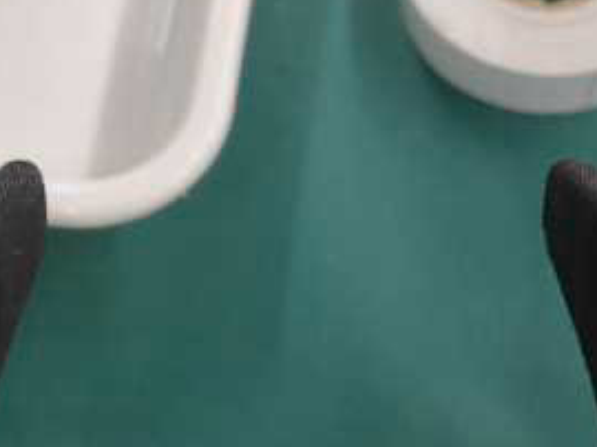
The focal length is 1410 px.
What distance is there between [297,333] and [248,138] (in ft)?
0.18

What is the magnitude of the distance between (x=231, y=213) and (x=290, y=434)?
0.06 metres

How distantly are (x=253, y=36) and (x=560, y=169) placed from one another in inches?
9.08

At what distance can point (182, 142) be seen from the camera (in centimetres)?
31.8

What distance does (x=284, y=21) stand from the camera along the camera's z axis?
382mm

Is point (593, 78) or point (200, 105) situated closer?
point (200, 105)

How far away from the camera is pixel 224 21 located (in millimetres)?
336

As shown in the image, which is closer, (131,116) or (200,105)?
(200,105)

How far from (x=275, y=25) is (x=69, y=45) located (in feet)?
0.18

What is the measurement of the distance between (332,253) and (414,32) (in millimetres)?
65

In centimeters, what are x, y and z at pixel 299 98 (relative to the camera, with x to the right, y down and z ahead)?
(0.0, -3.3, 37.1)

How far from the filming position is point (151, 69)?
14.82 inches

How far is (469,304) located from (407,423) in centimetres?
3.4

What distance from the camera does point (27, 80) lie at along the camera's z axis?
1.233 feet

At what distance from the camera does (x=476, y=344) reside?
337mm

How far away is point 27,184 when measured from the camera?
0.16 m

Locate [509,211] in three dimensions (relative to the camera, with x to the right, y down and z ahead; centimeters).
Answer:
(5.3, -0.3, 35.3)

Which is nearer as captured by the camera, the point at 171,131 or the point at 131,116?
the point at 171,131

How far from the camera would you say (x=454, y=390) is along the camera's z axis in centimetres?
33.3

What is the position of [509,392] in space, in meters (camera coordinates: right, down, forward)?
(0.049, 0.039, 0.332)

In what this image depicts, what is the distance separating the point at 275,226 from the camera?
0.35 m
